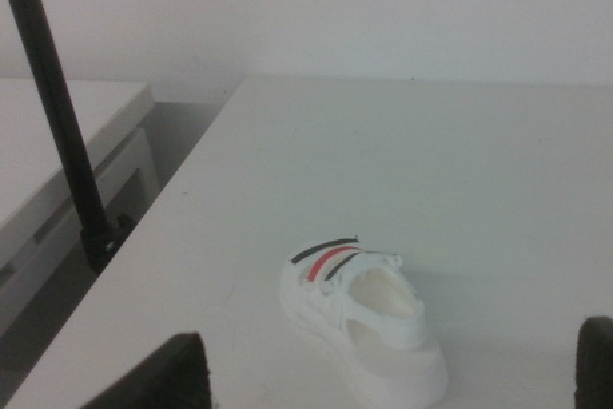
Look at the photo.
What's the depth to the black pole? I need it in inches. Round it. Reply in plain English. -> The black pole lies at roughly 18 inches from the camera.
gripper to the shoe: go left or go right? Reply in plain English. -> Relative to the gripper, the shoe is on the left.
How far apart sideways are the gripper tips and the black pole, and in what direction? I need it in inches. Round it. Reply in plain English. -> The arm's lateral step to align the jaws with the black pole is 9 inches left.
